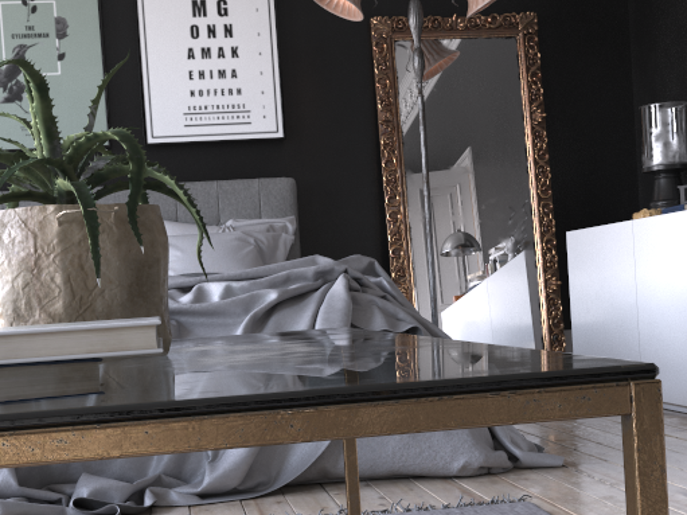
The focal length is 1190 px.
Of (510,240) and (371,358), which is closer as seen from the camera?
(371,358)

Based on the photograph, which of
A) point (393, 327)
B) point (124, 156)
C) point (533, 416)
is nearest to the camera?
point (533, 416)

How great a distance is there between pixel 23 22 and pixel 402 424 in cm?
621

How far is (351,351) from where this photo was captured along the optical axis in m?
1.30

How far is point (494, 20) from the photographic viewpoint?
7.03 m

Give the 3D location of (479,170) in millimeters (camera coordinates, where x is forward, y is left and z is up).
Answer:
(6907, -782, 500)

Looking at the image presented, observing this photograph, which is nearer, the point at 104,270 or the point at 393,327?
the point at 104,270

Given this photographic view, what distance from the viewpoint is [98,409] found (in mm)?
788

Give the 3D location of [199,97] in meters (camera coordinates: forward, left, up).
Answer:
(6.73, 0.80, 0.89)

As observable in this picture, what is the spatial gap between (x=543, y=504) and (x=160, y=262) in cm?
208

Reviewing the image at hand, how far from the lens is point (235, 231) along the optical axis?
20.4 ft

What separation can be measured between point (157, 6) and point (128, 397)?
6.11 m

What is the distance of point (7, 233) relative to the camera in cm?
145

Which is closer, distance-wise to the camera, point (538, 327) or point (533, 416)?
point (533, 416)

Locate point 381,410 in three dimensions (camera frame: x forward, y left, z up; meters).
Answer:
(0.81, -0.03, -0.11)

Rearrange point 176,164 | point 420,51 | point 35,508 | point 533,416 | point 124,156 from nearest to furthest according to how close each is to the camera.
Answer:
1. point 533,416
2. point 124,156
3. point 35,508
4. point 420,51
5. point 176,164

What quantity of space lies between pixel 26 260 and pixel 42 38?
5465 millimetres

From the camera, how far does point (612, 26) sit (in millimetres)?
7172

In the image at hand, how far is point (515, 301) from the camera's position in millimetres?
6838

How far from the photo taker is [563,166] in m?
7.09

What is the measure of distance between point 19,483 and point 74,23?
3547mm

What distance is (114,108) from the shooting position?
671 centimetres

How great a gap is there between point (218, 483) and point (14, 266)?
2.39 m
